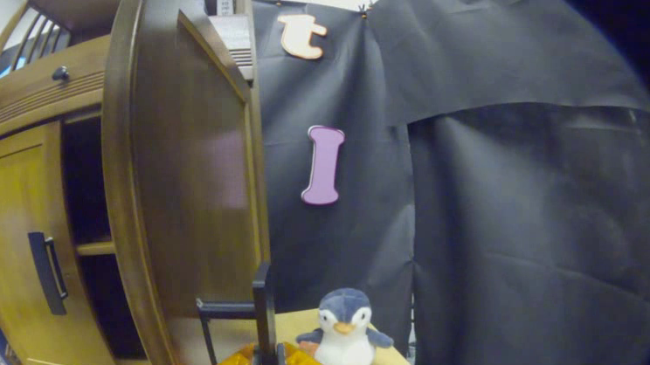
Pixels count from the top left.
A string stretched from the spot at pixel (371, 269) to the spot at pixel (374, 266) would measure 17 millimeters.
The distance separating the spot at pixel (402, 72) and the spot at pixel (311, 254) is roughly 940 millimeters.
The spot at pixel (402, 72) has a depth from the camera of 1073 millimeters.
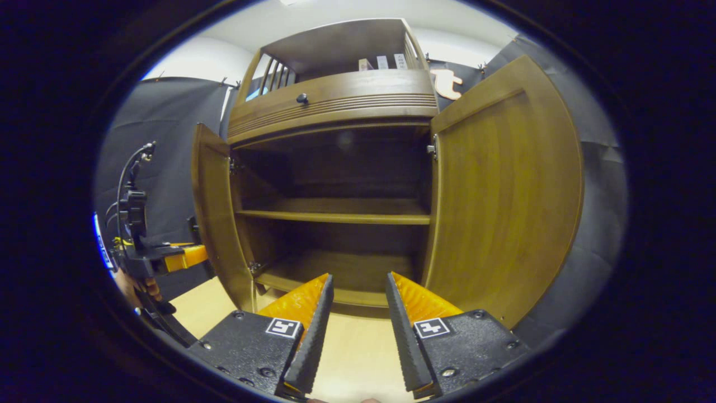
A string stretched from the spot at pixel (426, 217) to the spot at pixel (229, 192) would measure 549 millimeters.
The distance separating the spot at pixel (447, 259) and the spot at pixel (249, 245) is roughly 595 millimeters.
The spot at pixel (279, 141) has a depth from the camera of 451 millimeters.
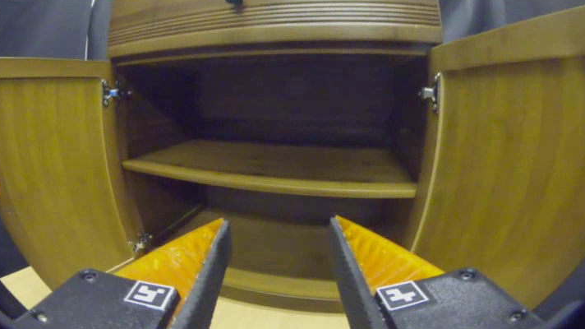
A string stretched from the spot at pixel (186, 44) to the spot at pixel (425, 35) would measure 360 millimeters.
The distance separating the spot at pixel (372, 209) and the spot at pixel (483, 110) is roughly 593 millimeters.
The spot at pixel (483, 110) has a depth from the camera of 206 millimeters.
